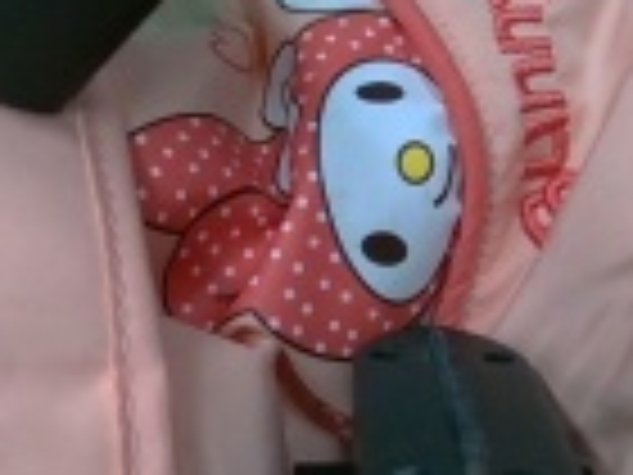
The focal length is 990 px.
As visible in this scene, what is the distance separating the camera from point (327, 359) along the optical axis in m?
0.101

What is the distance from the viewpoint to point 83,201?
10.3cm

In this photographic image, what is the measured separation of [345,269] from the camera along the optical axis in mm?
116

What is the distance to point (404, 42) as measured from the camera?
0.389 ft

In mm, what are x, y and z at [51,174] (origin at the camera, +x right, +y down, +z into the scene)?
(-28, -6, 104)

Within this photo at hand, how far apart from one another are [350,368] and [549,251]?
23 millimetres

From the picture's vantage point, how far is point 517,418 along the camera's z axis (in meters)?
0.083

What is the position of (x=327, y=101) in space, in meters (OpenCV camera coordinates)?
(0.001, -0.016, 0.118)

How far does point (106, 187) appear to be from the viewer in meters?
0.105

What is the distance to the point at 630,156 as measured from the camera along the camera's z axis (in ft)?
0.309

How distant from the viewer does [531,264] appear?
97mm

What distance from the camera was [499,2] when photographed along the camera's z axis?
0.359 feet

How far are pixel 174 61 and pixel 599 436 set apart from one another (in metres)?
0.066

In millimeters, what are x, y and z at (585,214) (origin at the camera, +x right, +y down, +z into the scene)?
(26, -2, 95)
